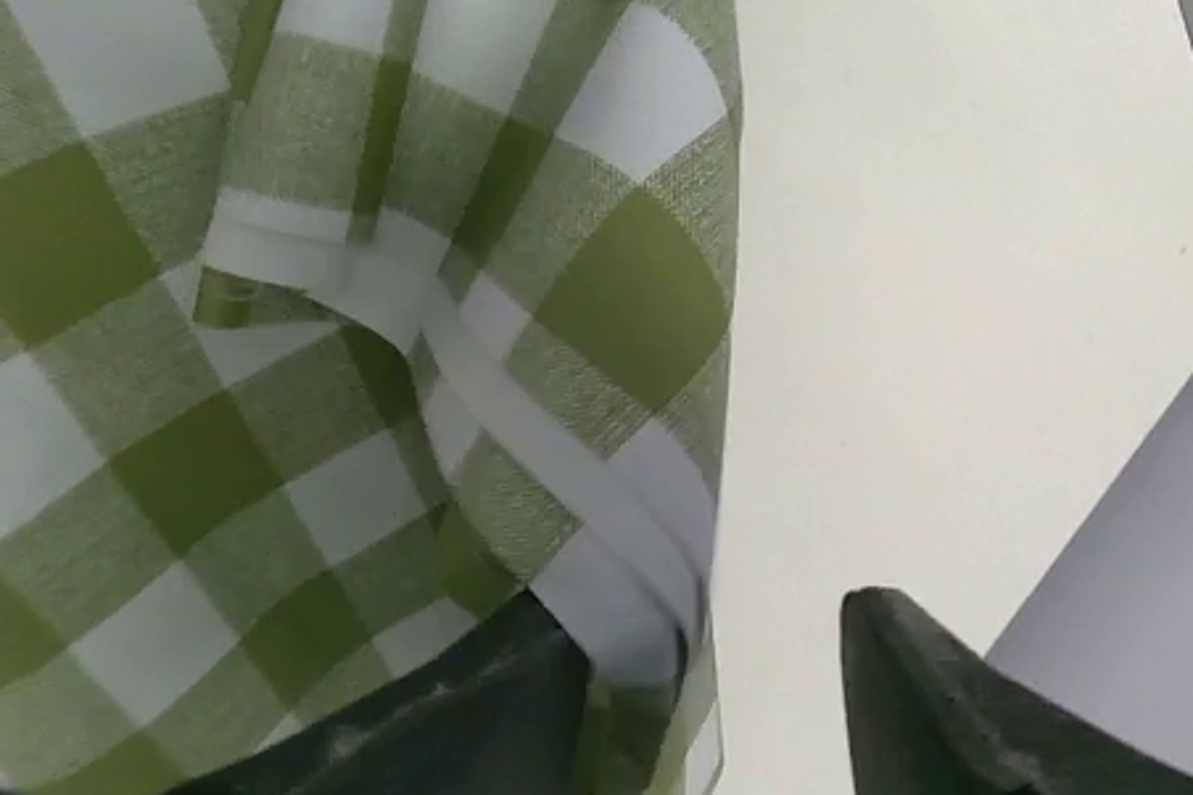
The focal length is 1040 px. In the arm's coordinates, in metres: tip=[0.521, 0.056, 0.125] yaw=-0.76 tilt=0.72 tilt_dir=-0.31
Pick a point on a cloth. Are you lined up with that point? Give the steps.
Cloth: at (315, 151)
Spot straight below the gripper: (439, 366)
Offset right in the picture: about -0.024 m
Offset up in the picture: about 0.054 m
Picture right, in the arm's axes = (cos(yaw), sin(yaw)) = (cos(-0.76), sin(-0.76)) = (0.725, -0.689)
Picture up, in the arm's axes = (-sin(yaw), cos(yaw)) = (0.689, 0.725)
Move = offset right * picture right + offset up * picture up = -0.024 * (0.725, -0.689) + 0.054 * (0.689, 0.725) = (0.020, 0.056) m
Goal = tip + move = (0.521, 0.056) + (0.020, 0.056) = (0.541, 0.112) m
Distance to move = sqrt(0.020^2 + 0.056^2) = 0.059 m
Lined up (within 0.02 m)? 0.059 >= 0.02, so no
